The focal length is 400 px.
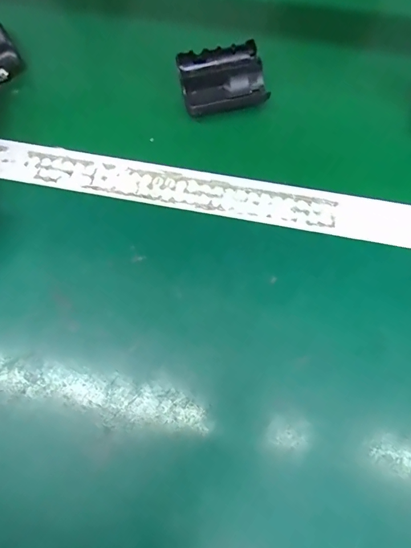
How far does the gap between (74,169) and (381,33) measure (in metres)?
0.377

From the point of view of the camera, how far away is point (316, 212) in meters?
0.353

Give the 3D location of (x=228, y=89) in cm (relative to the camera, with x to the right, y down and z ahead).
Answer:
(2.3, -17.9, 38.9)

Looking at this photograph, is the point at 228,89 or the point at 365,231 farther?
the point at 228,89

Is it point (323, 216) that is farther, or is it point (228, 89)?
point (228, 89)

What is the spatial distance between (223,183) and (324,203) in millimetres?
93

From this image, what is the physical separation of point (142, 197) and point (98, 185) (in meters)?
0.043

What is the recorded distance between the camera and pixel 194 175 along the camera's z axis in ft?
1.220

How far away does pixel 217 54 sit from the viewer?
15.43 inches

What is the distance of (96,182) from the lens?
371 mm

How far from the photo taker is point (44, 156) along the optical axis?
0.381 meters

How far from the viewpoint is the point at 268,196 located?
1.187 ft

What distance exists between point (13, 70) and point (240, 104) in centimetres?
24.1

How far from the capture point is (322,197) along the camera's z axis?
1.183ft

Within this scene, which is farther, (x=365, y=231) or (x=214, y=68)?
(x=214, y=68)

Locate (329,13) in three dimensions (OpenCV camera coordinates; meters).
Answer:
(0.139, -0.292, 0.449)

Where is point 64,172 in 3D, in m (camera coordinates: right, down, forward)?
(-0.132, -0.095, 0.375)

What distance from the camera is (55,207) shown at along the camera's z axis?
14.29 inches

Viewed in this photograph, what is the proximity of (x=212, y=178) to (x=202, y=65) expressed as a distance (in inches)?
4.64

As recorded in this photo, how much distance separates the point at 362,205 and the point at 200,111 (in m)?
0.172

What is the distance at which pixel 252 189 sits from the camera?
365 millimetres
